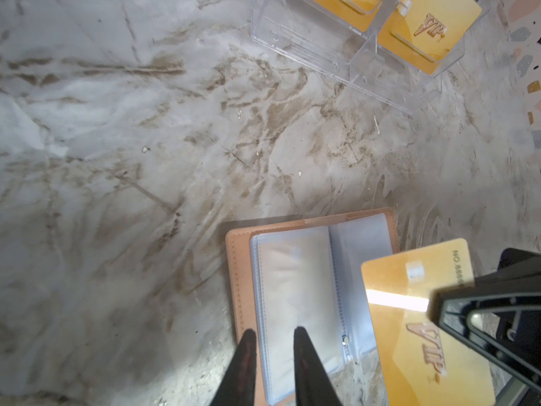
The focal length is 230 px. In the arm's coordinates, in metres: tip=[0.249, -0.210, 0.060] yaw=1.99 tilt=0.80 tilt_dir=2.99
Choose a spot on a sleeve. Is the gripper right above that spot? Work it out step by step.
Sleeve: at (291, 281)
Going straight down, the gripper lands at: (238, 316)
Gap right in the image ~ 0.034 m
Gap up in the image ~ 0.018 m
Image right, in the arm's axes = (cos(yaw), sin(yaw)) = (cos(1.99), sin(1.99)) = (-0.407, 0.913)
Image up, in the arm's axes = (-sin(yaw), cos(yaw)) = (-0.913, -0.407)
Move = gap right * image right + gap up * image up = 0.034 * (-0.407, 0.913) + 0.018 * (-0.913, -0.407) = (-0.030, 0.024) m
Goal = tip + move = (0.249, -0.210) + (-0.030, 0.024) = (0.219, -0.186) m
Distance to move = sqrt((-0.030)**2 + 0.024**2) = 0.038 m
Lined up (within 0.02 m)? 0.038 >= 0.02, so no
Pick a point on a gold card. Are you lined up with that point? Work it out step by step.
Gold card: at (411, 281)
Going straight down, the gripper lands at: (238, 316)
Gap right in the image ~ 0.070 m
Gap up in the image ~ 0.020 m
Image right, in the arm's axes = (cos(yaw), sin(yaw)) = (cos(1.99), sin(1.99)) = (-0.407, 0.913)
Image up, in the arm's axes = (-sin(yaw), cos(yaw)) = (-0.913, -0.407)
Move = gap right * image right + gap up * image up = 0.070 * (-0.407, 0.913) + 0.020 * (-0.913, -0.407) = (-0.047, 0.056) m
Goal = tip + move = (0.249, -0.210) + (-0.047, 0.056) = (0.202, -0.154) m
Distance to move = sqrt((-0.047)**2 + 0.056**2) = 0.073 m
Lined up (within 0.02 m)? 0.073 >= 0.02, so no
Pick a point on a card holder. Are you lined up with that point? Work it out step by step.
Card holder: at (238, 281)
Going straight down, the gripper lands at: (238, 316)
Gap right in the image ~ 0.000 m
Gap up in the image ~ 0.019 m
Image right, in the arm's axes = (cos(yaw), sin(yaw)) = (cos(1.99), sin(1.99)) = (-0.407, 0.913)
Image up, in the arm's axes = (-sin(yaw), cos(yaw)) = (-0.913, -0.407)
Move = gap right * image right + gap up * image up = 0.000 * (-0.407, 0.913) + 0.019 * (-0.913, -0.407) = (-0.017, -0.008) m
Goal = tip + move = (0.249, -0.210) + (-0.017, -0.008) = (0.232, -0.218) m
Distance to move = sqrt((-0.017)**2 + (-0.008)**2) = 0.019 m
Lined up (within 0.02 m)? 0.019 < 0.02, so yes
